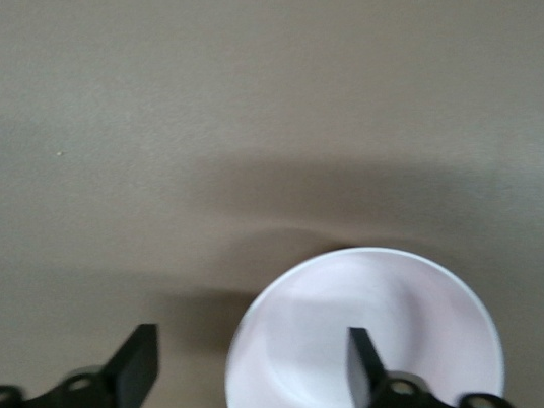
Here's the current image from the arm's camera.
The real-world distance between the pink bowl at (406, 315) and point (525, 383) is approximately 83mm.
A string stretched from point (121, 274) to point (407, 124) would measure 168mm.
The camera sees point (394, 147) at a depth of 202mm.
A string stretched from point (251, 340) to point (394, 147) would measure 123mm.
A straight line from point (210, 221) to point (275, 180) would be 40mm long.
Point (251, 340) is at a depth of 198mm.
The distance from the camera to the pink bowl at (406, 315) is 209mm.
